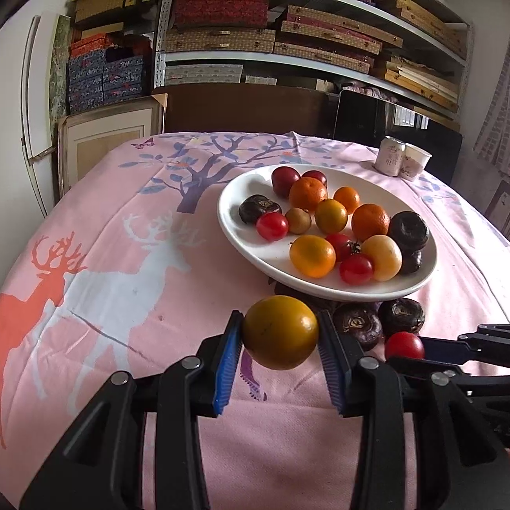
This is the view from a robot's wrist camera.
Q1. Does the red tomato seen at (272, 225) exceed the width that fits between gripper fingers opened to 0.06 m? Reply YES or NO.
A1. NO

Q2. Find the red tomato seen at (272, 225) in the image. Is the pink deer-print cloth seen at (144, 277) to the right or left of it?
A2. left

